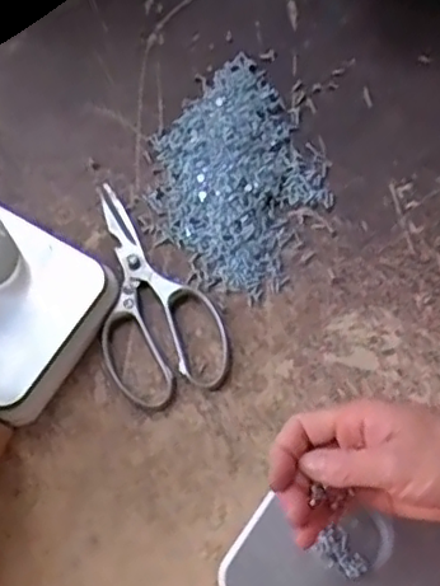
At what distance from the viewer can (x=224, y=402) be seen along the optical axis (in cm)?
60.5

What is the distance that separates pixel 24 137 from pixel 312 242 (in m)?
0.282

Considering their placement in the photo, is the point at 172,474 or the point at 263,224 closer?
the point at 172,474

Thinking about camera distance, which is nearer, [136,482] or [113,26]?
[136,482]

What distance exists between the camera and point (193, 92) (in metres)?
0.727

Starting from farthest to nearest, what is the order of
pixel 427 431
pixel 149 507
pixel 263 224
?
pixel 263 224, pixel 149 507, pixel 427 431

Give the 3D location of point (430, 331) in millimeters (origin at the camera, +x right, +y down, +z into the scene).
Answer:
(173, 31, 616)

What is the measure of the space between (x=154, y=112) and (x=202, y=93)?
1.87 inches

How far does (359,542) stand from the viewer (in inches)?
20.22

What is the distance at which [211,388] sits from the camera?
61.0 centimetres

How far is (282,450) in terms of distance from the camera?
450 millimetres

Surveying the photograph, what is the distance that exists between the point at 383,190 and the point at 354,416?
29.7 centimetres

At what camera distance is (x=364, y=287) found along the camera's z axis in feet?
2.091

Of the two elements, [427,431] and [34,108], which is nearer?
[427,431]

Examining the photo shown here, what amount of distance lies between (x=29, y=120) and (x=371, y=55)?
12.70 inches

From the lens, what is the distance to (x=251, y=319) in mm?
632

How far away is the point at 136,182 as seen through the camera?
2.284 feet

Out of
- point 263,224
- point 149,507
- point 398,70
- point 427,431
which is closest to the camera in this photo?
point 427,431

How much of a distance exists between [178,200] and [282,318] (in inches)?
5.60

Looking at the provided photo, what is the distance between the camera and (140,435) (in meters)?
0.599

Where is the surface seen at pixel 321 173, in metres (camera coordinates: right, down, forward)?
(0.090, -0.104, 0.682)

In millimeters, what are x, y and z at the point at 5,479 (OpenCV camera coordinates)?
(-166, 146, 595)

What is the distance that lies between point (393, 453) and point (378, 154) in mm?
361
